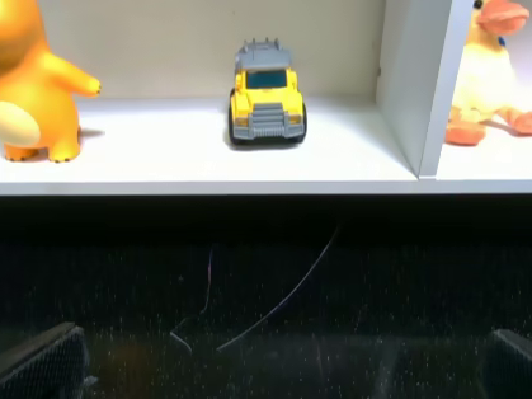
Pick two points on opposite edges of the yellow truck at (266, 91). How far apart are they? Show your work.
Actual size ≈ 5.5 cm
Opposite edges: (230, 93), (298, 90)
Size in the image = √((298 - 230)² + (93 - 90)²) = 68 px
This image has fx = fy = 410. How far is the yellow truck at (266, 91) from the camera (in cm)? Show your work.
Distance = focal length × actual size / size in the image = 410 × 5.5 / 68 = 33.2 cm
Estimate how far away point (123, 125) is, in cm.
39.3
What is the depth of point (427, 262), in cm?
36.8
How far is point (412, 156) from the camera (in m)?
0.305
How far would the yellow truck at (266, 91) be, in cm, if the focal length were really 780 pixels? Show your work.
Distance = focal length × actual size / size in the image = 780 × 5.5 / 68 = 63.1 cm
